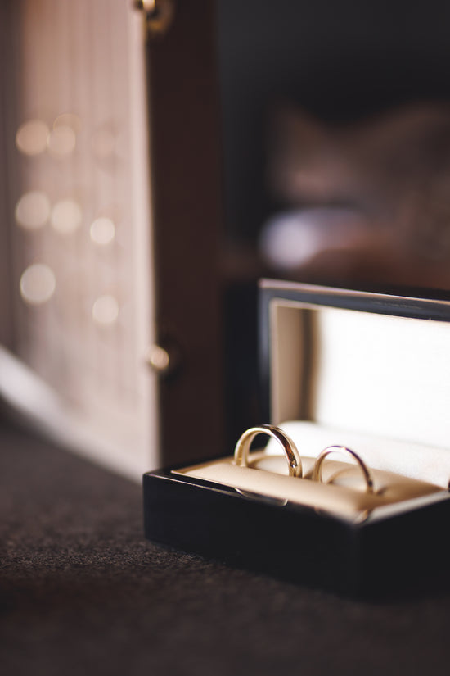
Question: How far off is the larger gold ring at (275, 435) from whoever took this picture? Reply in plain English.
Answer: Depth: 37.9 centimeters.

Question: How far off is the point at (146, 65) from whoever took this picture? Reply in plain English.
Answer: Depth: 50.0 centimeters.

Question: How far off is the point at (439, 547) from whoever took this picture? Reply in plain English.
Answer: Depth: 35.5 centimeters.

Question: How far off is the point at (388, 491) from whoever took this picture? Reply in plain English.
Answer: Depth: 36.2 centimeters.

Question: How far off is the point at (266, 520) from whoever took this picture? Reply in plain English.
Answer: Depth: 35.2 centimeters.

